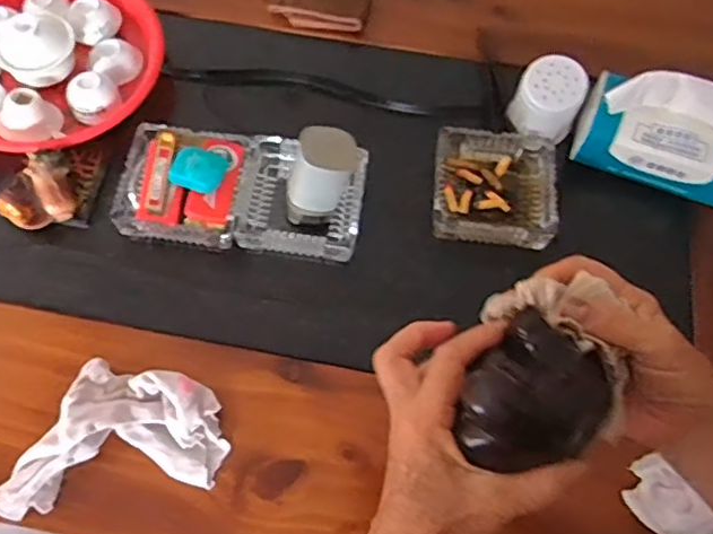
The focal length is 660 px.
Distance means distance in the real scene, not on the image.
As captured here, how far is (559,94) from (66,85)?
1.702ft

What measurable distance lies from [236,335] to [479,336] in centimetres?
32.8

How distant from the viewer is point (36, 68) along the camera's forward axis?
69.6 cm

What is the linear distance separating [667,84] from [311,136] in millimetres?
346

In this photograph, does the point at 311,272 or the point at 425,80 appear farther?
the point at 425,80

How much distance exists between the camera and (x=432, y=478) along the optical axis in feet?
1.054

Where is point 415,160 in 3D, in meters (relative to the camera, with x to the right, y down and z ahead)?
(0.060, -0.110, 0.697)

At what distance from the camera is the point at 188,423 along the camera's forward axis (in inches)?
21.57

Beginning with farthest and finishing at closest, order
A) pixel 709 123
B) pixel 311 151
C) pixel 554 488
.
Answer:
pixel 709 123 → pixel 311 151 → pixel 554 488

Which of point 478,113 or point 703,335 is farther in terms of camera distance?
point 478,113

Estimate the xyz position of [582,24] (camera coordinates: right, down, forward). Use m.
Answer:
(0.274, -0.295, 0.838)

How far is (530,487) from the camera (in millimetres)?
321

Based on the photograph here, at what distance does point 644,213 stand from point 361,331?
1.035 feet

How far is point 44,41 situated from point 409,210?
42.7 centimetres

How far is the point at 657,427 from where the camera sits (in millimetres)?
380

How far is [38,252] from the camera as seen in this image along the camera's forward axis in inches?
25.26

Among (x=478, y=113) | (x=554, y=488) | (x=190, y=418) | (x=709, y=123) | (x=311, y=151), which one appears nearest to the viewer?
(x=554, y=488)

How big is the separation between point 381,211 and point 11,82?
43.4 centimetres

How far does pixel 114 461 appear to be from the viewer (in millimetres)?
556

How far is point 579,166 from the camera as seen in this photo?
0.711 m

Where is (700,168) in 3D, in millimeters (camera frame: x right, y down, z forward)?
(334, -95, 670)

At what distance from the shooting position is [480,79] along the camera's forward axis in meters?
0.763

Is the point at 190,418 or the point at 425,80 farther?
the point at 425,80
